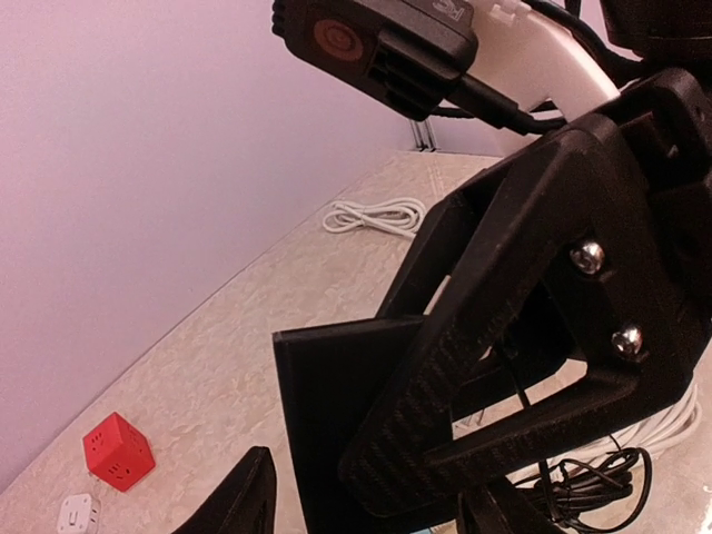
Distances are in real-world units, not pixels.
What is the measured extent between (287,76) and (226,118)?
5.37 inches

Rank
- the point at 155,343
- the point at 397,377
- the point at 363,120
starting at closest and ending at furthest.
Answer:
the point at 397,377, the point at 155,343, the point at 363,120

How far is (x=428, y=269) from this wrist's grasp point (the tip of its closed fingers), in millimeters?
55

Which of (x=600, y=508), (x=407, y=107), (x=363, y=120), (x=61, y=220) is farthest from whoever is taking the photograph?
(x=363, y=120)

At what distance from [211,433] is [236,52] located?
54.2cm

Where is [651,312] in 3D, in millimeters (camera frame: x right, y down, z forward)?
(58, 9, 63)

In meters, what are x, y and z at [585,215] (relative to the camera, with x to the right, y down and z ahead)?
(0.041, -0.010, 0.063)

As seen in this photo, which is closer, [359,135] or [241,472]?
[241,472]

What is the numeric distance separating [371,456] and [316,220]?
641 millimetres

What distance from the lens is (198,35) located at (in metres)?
0.487

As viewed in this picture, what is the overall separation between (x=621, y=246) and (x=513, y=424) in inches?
1.62

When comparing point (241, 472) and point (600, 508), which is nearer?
point (241, 472)

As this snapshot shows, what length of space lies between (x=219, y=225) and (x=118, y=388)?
0.305 m

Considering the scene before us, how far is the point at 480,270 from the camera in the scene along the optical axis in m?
0.067

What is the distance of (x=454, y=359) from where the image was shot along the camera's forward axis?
68 mm

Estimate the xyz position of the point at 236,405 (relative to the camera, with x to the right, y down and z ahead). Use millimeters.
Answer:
(-135, 154, 409)

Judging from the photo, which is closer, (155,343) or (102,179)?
(102,179)

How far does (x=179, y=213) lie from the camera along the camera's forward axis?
0.548 meters

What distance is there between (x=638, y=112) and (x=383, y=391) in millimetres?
82

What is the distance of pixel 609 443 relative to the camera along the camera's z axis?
0.239m

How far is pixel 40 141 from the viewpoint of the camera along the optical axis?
1.249 ft

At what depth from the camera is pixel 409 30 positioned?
0.257 feet

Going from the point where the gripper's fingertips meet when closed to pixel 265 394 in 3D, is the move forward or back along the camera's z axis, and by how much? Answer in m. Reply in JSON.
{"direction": "forward", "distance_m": 0.316}

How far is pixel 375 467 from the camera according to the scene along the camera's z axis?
0.070 meters

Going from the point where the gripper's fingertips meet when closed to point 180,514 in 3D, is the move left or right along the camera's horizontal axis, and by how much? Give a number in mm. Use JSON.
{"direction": "left", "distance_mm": 176}

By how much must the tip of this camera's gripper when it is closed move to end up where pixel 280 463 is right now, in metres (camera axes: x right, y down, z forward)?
(-0.073, 0.132, 0.239)

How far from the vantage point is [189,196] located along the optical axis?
553 mm
